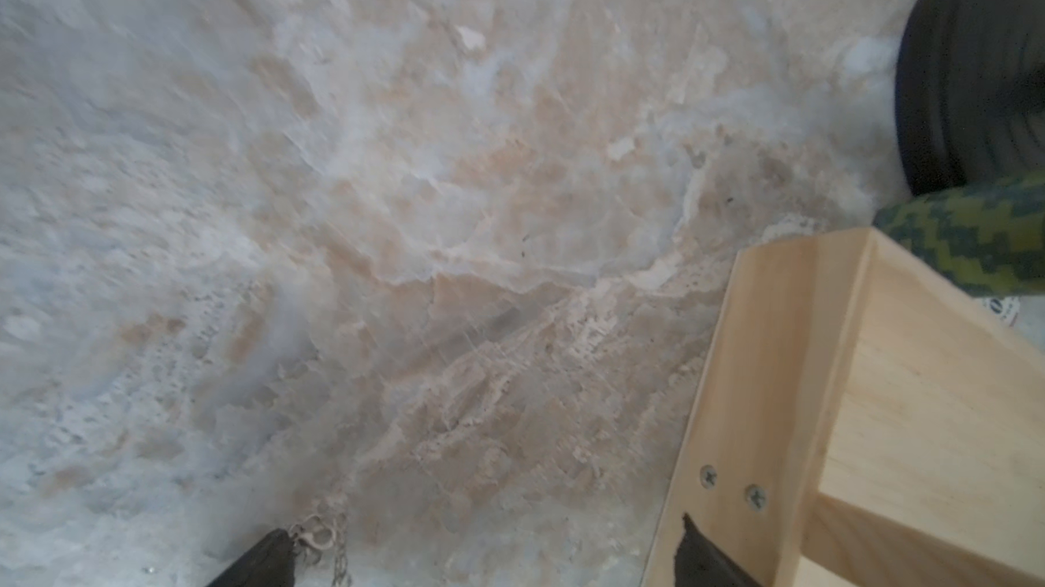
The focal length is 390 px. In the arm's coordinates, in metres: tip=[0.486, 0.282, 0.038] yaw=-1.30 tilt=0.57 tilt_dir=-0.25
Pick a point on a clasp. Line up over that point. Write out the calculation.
Clasp: pixel (318, 531)
Where the gripper would land: (459, 512)
Offset right in the image ≈ -0.039 m
Offset up in the image ≈ -0.001 m
Image right, in the arm's axes = (cos(yaw), sin(yaw)) = (cos(-1.30), sin(-1.30)) = (0.267, -0.964)
Image up, in the arm's axes = (-sin(yaw), cos(yaw)) = (0.964, 0.267)
Move = offset right · image right + offset up · image up = -0.039 · (0.267, -0.964) + (-0.001) · (0.964, 0.267) = (-0.011, 0.037) m
Target = tip + move = (0.486, 0.282) + (-0.011, 0.037) = (0.475, 0.319) m
Length of the move = √((-0.011)² + 0.037²) = 0.039 m
Lined up already (within 0.02 m)? 0.039 ≥ 0.02, so no
